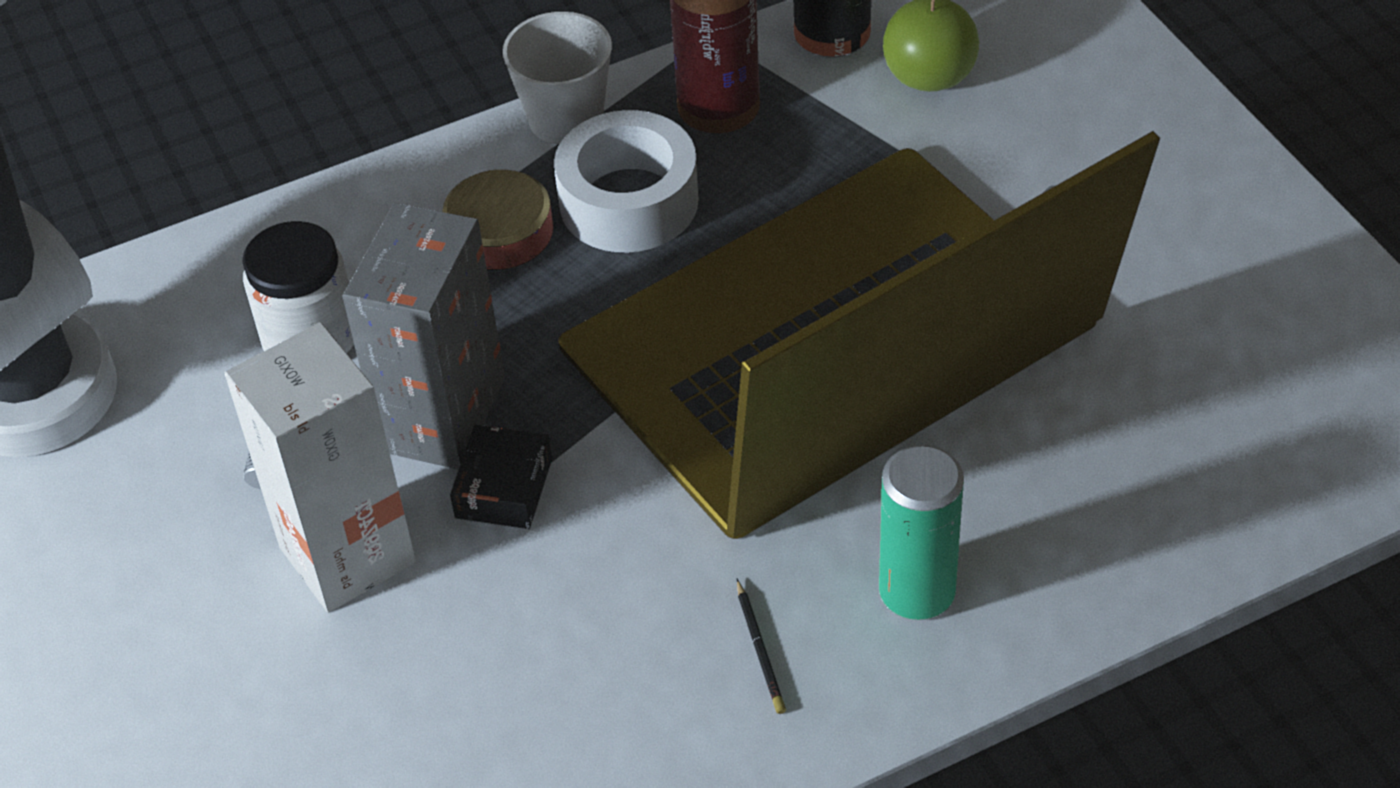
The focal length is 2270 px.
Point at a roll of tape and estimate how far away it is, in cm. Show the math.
Position in the image: (632, 210)
Edges: (557, 187), (696, 175)
Size in the image = √((696 - 557)² + (187 - 175)²) = 140 px
Physical size ≈ 10.9 cm
Distance from the camera = focal length · physical size / size in the image = 2270 · 10.9 / 140 = 176.7 cm
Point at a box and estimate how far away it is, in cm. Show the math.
Position in the image: (426, 332)
Edges: (401, 204), (445, 466)
Size in the image = √((445 - 401)² + (466 - 204)²) = 266 px
Physical size ≈ 19.8 cm
Distance from the camera = focal length · physical size / size in the image = 2270 · 19.8 / 266 = 169.0 cm
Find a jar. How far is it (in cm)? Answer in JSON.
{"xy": [296, 283], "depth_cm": 165.7}
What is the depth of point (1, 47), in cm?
300.3
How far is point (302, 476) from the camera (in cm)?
147.3
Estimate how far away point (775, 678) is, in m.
1.53
